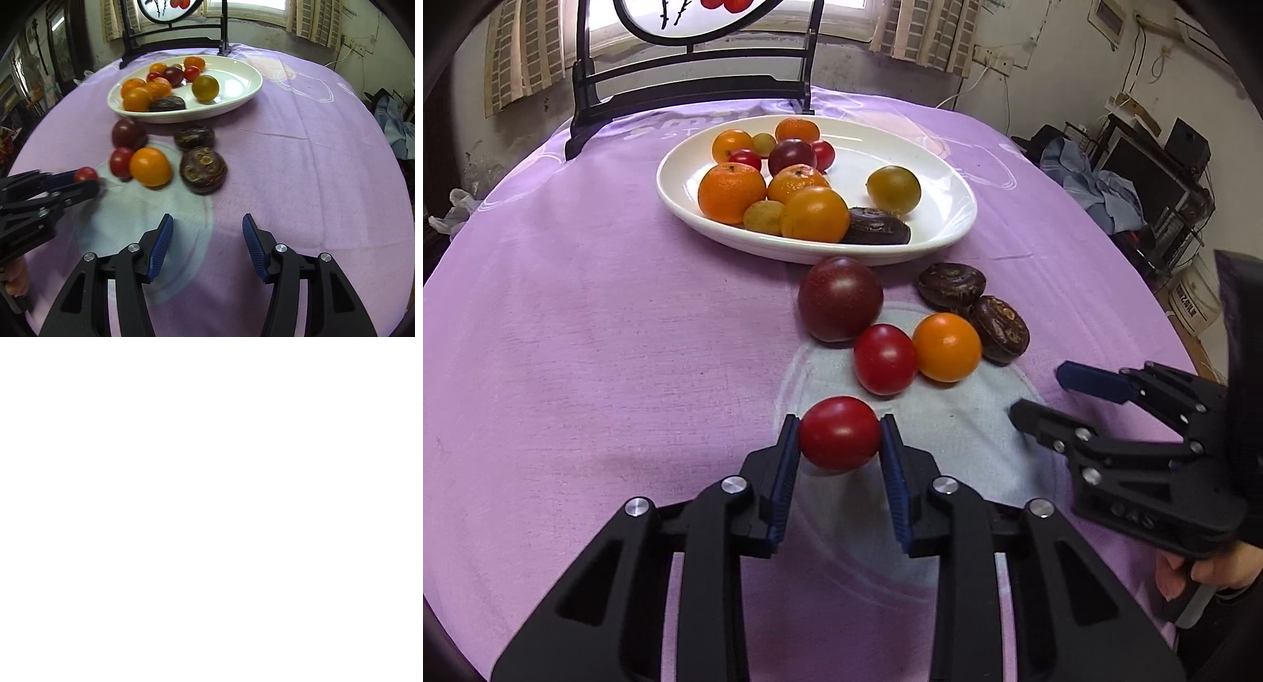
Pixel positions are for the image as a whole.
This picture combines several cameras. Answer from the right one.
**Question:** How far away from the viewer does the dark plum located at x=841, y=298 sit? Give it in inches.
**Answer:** 5.6 in.

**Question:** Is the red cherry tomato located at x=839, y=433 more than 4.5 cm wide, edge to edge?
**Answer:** No.

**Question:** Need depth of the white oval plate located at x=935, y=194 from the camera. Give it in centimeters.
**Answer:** 26.0 cm.

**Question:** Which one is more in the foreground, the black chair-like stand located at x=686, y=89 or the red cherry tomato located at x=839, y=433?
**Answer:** The red cherry tomato.

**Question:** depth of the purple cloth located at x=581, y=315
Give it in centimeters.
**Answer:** 14.3 cm.

